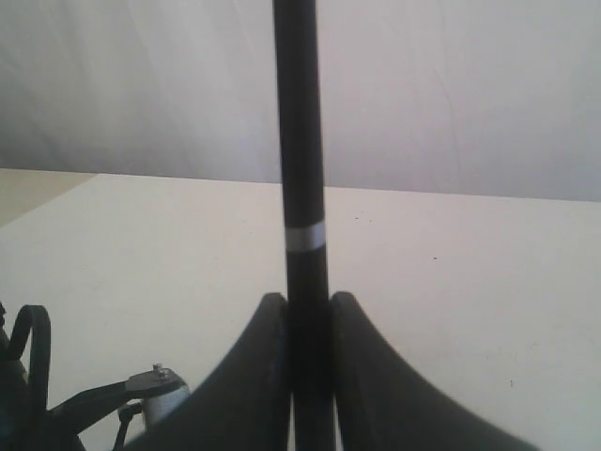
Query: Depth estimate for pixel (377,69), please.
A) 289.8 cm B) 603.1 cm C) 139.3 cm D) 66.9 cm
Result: D
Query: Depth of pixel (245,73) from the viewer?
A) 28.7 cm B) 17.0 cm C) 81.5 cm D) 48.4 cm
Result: C
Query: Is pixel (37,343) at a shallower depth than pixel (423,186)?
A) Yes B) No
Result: A
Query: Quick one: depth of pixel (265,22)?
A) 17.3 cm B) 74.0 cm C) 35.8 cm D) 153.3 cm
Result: B
